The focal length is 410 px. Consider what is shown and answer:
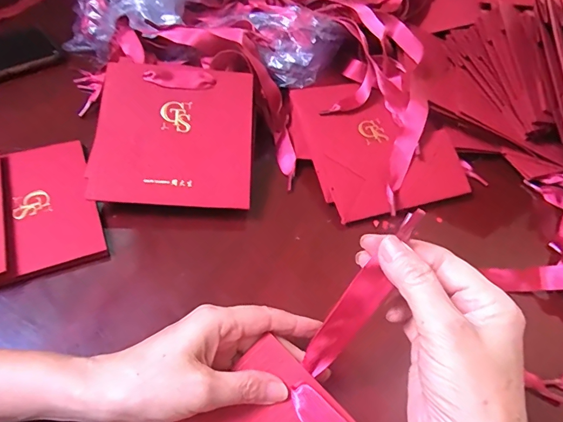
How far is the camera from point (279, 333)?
277 mm

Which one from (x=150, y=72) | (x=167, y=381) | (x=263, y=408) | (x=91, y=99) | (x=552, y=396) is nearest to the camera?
(x=167, y=381)

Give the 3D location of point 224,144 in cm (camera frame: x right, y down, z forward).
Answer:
(-5.4, -6.2, 38.2)

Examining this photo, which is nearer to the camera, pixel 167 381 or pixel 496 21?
pixel 167 381

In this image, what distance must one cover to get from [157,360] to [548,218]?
0.43 meters

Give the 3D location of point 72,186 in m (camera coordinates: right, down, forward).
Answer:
(-0.189, -0.022, 0.359)

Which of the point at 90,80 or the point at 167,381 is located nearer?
the point at 167,381

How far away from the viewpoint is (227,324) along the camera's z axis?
250mm

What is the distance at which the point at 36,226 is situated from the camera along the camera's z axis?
1.093ft

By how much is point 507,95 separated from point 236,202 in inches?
12.50

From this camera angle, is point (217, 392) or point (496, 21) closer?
point (217, 392)

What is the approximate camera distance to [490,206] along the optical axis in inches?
19.63

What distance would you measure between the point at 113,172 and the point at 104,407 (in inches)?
8.09

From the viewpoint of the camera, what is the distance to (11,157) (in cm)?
37.6

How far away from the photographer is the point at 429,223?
0.51 meters

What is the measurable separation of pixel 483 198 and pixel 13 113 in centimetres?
55.2

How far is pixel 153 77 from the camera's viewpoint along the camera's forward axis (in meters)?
0.38

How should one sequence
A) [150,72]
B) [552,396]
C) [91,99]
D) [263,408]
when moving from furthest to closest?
[91,99] → [150,72] → [552,396] → [263,408]

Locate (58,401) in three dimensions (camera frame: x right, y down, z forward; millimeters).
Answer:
(-122, 104, 217)

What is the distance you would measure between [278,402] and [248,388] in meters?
0.03

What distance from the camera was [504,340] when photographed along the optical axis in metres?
0.20

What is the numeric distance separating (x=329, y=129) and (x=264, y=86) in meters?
0.08

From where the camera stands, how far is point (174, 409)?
222mm
